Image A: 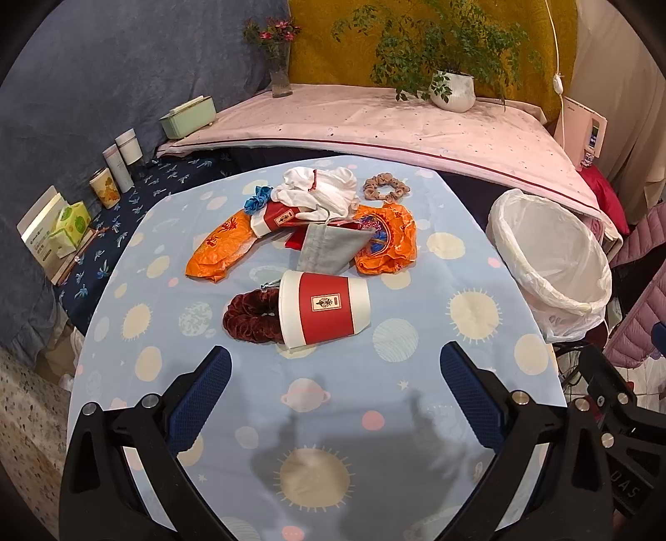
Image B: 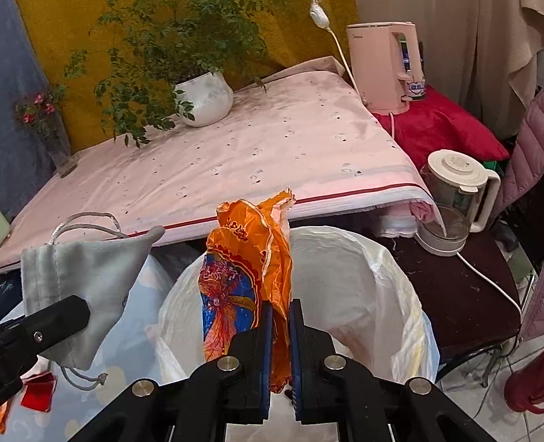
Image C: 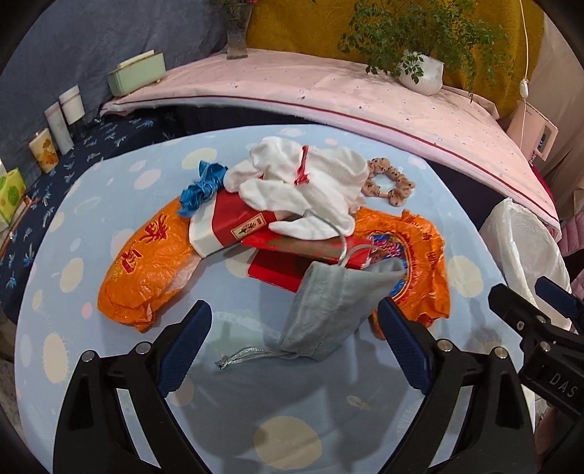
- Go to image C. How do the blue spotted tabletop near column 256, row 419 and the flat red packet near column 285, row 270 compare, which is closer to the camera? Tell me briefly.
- The nearer one is the blue spotted tabletop.
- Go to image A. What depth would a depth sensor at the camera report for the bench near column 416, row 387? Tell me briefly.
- Depth: 21.2 centimeters.
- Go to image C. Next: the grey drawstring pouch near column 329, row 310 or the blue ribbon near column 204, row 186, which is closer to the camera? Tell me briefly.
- the grey drawstring pouch
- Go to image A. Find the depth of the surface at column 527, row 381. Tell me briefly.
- 19.0 centimeters or so.
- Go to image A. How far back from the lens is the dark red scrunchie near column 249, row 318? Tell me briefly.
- Looks like 25.9 centimeters.
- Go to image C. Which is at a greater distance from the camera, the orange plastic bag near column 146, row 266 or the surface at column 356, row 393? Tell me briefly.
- The orange plastic bag near column 146, row 266 is farther.
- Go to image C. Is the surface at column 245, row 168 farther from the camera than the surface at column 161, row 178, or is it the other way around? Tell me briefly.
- The surface at column 161, row 178 is further.
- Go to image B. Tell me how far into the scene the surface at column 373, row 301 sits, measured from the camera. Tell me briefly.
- It's roughly 27.7 centimeters from the lens.
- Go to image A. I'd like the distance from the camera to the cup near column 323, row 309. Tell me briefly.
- Roughly 24.0 centimeters.
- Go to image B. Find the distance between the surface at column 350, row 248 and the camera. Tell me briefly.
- Approximately 28.5 centimeters.
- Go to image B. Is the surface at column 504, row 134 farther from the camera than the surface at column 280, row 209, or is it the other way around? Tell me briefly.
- The surface at column 504, row 134 is further away.
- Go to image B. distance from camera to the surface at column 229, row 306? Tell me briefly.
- Maybe 15.7 centimeters.
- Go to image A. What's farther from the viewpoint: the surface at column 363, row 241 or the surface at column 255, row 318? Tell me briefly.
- It would be the surface at column 363, row 241.
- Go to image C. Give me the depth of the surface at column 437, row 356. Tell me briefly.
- Estimated at 6.1 centimeters.
